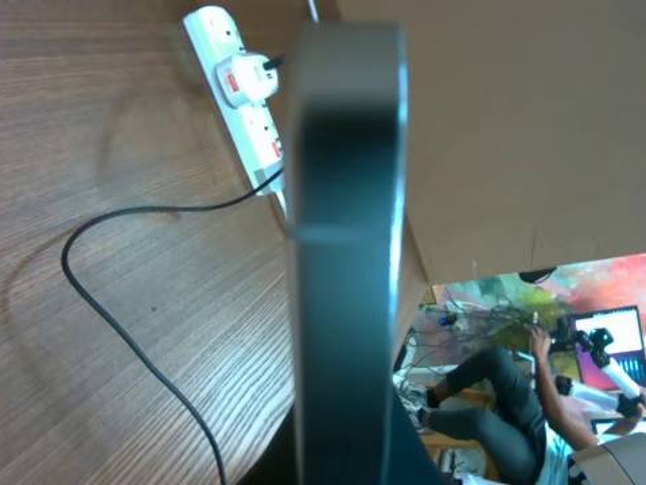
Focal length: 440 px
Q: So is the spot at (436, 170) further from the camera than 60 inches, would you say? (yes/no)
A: No.
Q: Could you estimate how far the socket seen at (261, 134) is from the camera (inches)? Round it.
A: Approx. 20 inches.
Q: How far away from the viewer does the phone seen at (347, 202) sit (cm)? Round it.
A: Approx. 5 centimetres.
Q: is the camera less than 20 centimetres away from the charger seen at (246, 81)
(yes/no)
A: No.
